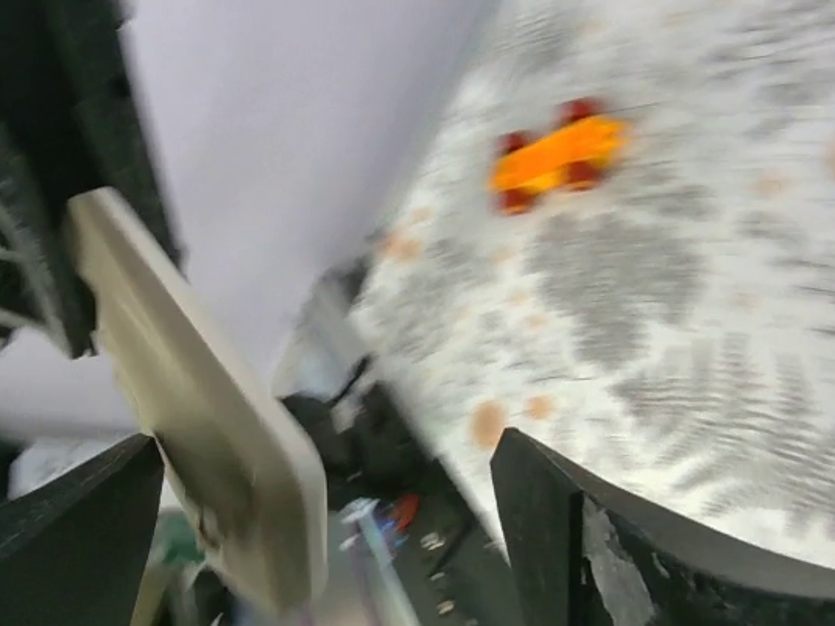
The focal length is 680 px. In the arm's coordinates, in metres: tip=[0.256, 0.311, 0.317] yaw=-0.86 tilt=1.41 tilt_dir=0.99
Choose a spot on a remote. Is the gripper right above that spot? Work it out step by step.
Remote: at (203, 402)
Where the gripper would land: (326, 445)
Gap right in the picture ≈ 0.001 m
Gap up in the picture ≈ 0.006 m
Picture right, in the arm's axes = (cos(yaw), sin(yaw)) = (cos(-0.86), sin(-0.86)) = (0.652, -0.758)
Picture up, in the arm's axes = (-sin(yaw), cos(yaw)) = (0.758, 0.652)
Move = gap right · picture right + gap up · picture up = 0.001 · (0.652, -0.758) + 0.006 · (0.758, 0.652) = (0.005, 0.003) m
Target = tip + move = (0.256, 0.311) + (0.005, 0.003) = (0.261, 0.314) m
Length of the move = √(0.005² + 0.003²) = 0.006 m
Lined up (within 0.02 m)? 0.006 < 0.02, so yes
